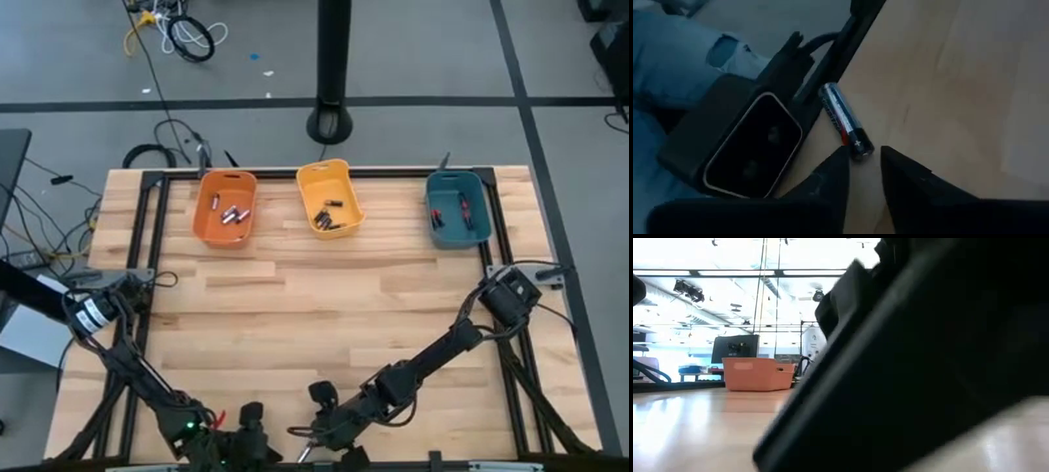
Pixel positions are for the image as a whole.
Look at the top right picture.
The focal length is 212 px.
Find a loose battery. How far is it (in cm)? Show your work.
Pixel: (845, 121)
Opposite edges: (836, 126), (854, 116)
Apparent span = √((854 - 836)² + (126 - 116)²) = 21 px
Actual span ≈ 1.2 cm
Depth = focal length × actual span / apparent span = 212 × 1.2 / 21 = 12.1 cm
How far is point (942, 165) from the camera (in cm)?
11.0
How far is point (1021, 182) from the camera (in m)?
0.101
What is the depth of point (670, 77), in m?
0.463
